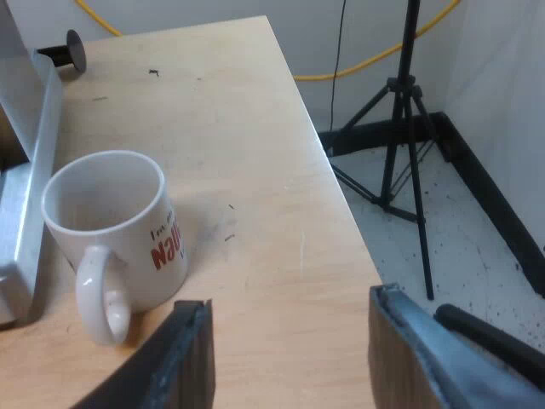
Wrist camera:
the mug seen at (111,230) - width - 0.077 m
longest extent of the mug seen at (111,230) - 0.121 m
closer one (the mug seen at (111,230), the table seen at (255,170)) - the mug
